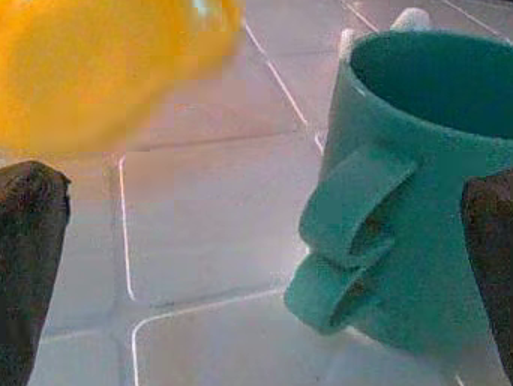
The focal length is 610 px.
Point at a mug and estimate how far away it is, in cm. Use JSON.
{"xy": [396, 131], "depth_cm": 15.3}
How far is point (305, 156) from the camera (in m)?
0.308
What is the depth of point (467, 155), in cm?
14.7
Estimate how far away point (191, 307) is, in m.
0.215
